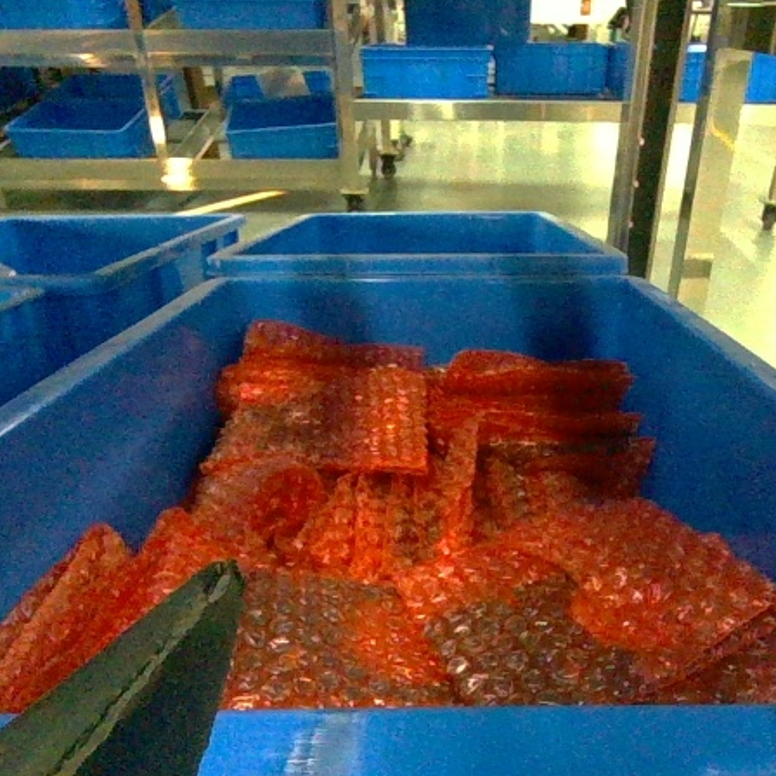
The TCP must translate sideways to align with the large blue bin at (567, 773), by 0.5 in right.
